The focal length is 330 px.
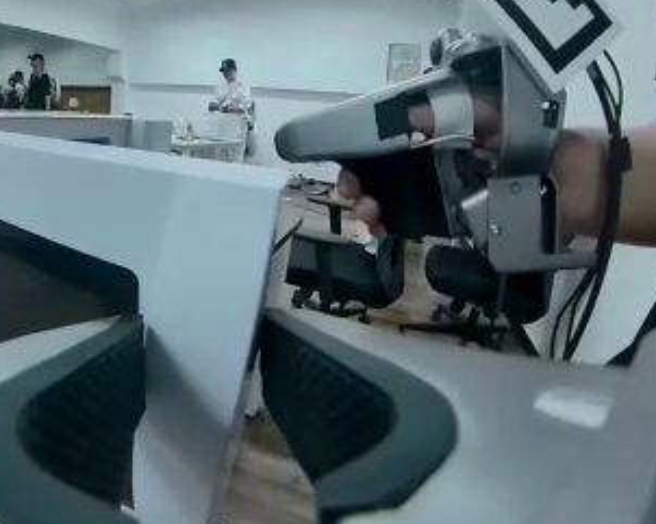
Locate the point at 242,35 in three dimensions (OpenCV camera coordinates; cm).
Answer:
(-119.4, -373.2, 452.9)

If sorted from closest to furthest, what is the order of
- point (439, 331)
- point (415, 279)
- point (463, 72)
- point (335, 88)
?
point (463, 72) < point (439, 331) < point (415, 279) < point (335, 88)

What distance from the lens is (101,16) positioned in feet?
12.37

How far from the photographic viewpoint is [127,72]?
472.5 cm

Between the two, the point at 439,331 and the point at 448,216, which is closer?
the point at 448,216

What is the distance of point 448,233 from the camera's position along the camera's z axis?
217 mm

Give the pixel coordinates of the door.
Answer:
[72, 240]

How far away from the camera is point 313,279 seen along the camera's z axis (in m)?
1.37

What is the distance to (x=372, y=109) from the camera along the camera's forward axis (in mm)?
162

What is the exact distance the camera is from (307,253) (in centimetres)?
139.4

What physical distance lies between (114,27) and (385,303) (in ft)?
21.68

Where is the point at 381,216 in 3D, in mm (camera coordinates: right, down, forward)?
(34, -28, 220)

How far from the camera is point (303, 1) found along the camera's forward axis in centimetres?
429.7

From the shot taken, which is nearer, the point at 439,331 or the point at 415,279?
the point at 439,331

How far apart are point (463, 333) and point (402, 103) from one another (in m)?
1.84

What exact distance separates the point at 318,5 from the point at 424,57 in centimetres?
186.1

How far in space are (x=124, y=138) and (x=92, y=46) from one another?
21.910ft

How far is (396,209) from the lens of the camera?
0.22 m
